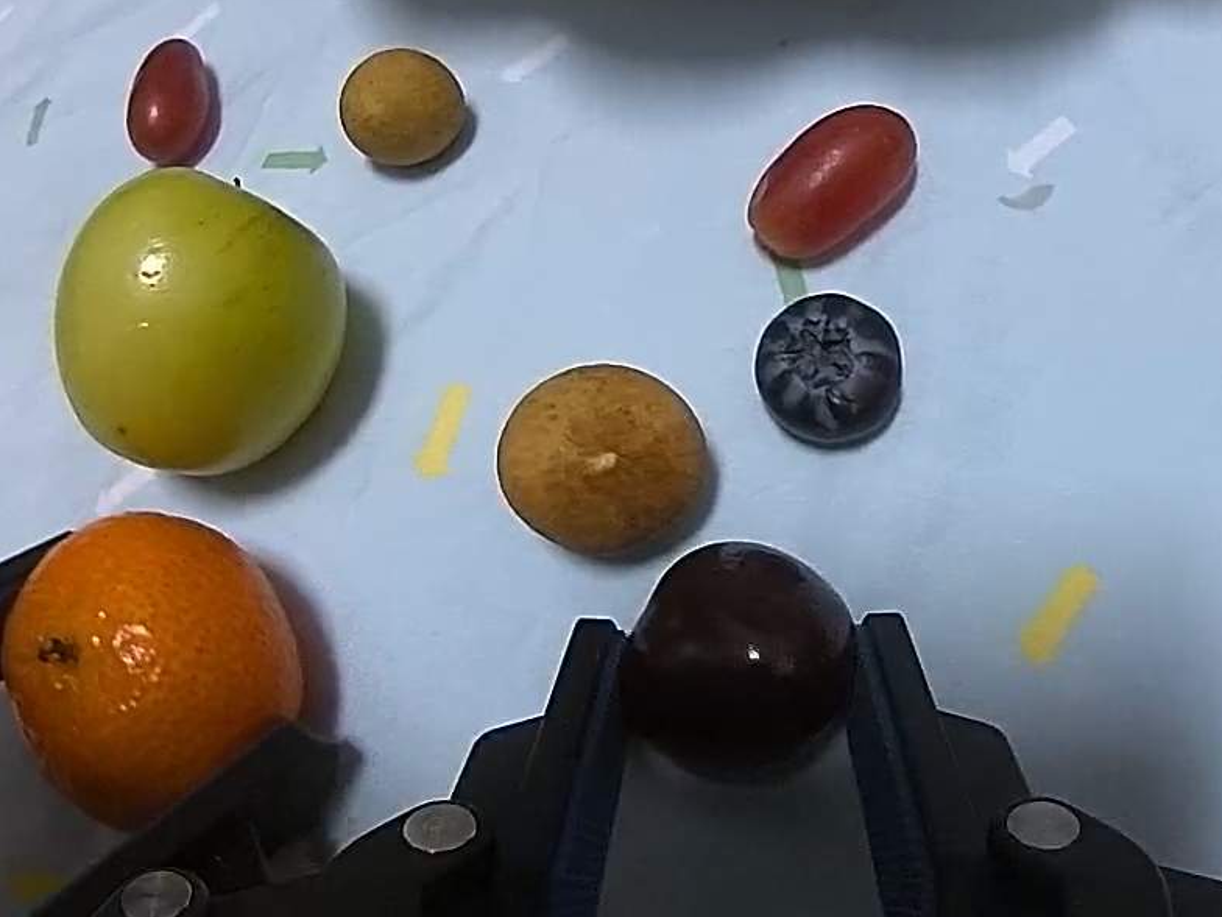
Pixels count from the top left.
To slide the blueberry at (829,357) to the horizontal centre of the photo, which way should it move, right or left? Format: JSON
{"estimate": "left"}
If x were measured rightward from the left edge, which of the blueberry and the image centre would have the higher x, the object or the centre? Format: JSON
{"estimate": "the object"}
